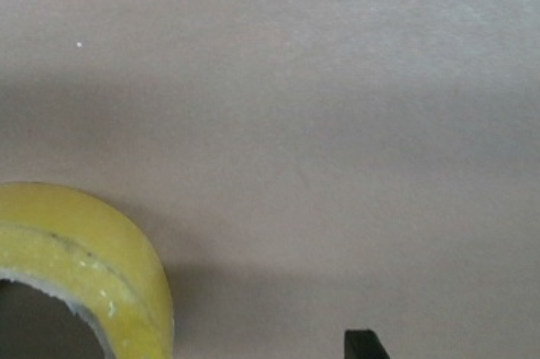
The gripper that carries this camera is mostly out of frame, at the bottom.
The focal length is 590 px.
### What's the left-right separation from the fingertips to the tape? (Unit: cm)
3.1 left

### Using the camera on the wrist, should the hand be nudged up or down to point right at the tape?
up

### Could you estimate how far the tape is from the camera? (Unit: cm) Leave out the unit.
15.4

